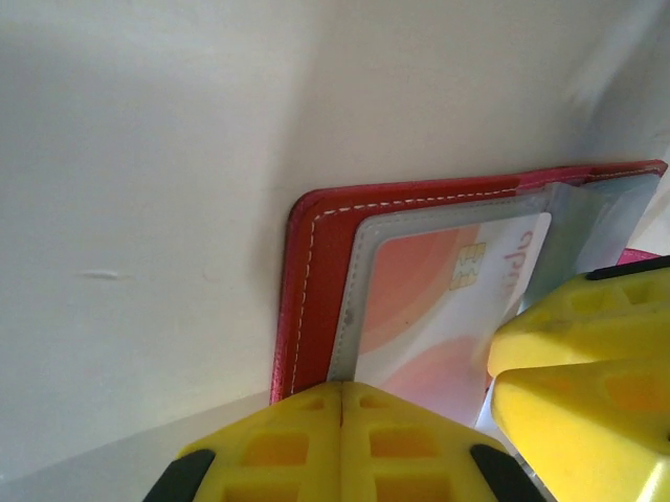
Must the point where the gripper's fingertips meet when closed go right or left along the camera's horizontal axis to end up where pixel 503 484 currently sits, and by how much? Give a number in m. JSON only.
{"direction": "right", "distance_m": 0.021}

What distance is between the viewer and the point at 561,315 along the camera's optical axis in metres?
0.109

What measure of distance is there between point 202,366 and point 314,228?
0.031m

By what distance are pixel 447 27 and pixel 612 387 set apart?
0.079 metres

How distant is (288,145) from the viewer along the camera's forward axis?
0.061 m

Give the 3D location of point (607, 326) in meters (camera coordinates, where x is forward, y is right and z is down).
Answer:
(0.101, 0.068, 0.019)

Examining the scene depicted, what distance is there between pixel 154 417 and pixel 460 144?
7.8 cm

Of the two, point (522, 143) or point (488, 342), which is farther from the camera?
point (488, 342)

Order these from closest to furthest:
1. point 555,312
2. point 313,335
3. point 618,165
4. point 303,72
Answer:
1. point 303,72
2. point 313,335
3. point 555,312
4. point 618,165

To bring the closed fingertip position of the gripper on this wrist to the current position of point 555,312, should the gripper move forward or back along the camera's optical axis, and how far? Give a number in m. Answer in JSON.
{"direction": "forward", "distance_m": 0.018}

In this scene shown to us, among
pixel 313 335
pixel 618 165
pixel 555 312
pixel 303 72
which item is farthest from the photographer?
pixel 618 165

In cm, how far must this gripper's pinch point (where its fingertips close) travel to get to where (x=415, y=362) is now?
2.3

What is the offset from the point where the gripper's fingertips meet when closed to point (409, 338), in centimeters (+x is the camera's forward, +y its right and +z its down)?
(0.4, 1.6, -1.4)

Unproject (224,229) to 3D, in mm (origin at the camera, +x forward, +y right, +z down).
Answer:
(61, -17, -3)

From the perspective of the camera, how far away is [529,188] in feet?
0.330

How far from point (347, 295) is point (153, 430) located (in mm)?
42

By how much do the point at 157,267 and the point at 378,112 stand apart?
42 mm

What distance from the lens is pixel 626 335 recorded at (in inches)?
3.92

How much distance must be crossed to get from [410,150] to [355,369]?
4.9 cm

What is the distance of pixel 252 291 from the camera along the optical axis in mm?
70

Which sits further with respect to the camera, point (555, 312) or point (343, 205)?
point (555, 312)

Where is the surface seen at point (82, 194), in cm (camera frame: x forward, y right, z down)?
(4.8, -3.0, -0.7)

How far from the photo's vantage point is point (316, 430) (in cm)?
7.0

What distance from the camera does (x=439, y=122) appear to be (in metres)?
0.078

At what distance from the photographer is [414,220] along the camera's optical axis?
3.11 inches

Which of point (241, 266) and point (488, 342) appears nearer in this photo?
point (241, 266)

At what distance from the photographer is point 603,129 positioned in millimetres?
120
